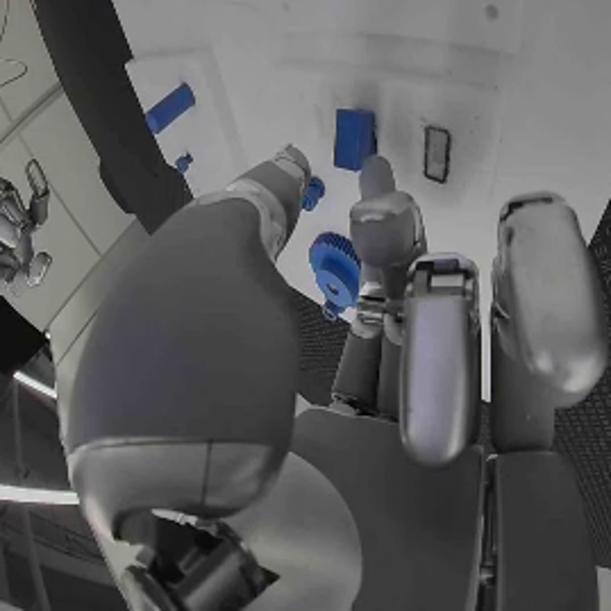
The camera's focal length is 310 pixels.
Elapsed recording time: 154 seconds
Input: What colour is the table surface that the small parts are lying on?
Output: Light grey or white
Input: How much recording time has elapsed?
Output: The elapsed recording time is 154 seconds.
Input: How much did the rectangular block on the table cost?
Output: The photo can't show that.
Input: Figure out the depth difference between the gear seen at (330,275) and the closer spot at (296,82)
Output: ~81 millimetres
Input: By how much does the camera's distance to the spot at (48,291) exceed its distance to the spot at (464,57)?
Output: ~1273 millimetres
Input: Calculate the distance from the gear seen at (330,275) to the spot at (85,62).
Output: ~519 millimetres
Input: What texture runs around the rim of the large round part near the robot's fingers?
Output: Its rim has a row of ridged teeth.
